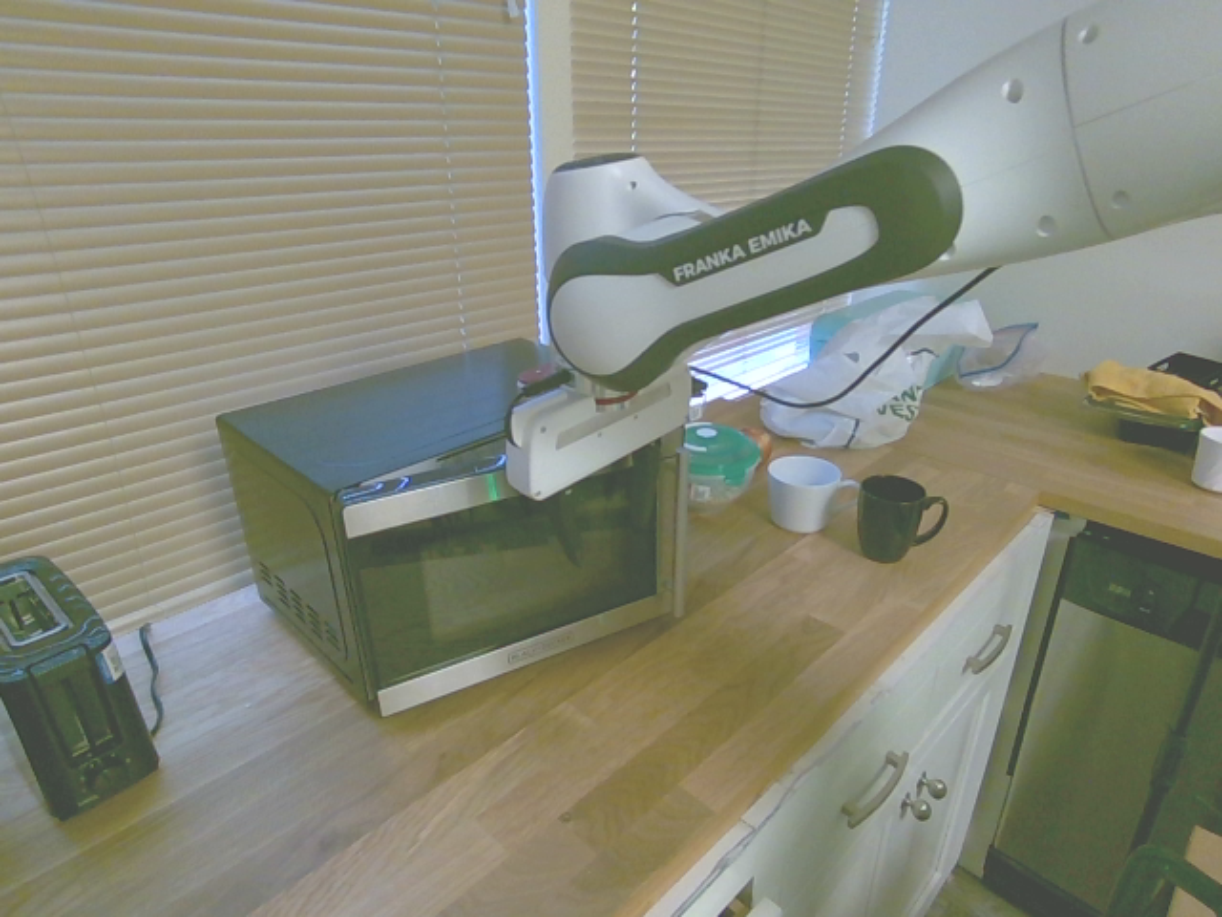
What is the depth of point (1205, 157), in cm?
32.6
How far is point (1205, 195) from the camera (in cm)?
34.2
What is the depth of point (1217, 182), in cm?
33.4
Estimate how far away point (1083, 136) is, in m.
0.341
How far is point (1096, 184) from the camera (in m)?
0.349
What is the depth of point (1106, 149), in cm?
33.9
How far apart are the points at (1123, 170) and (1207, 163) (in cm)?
3.0
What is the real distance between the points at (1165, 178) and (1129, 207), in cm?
1.9
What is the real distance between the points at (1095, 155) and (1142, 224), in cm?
4.9
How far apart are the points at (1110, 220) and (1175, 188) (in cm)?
2.8
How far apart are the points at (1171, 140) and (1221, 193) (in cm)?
4.1
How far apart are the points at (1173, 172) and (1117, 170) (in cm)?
2.1
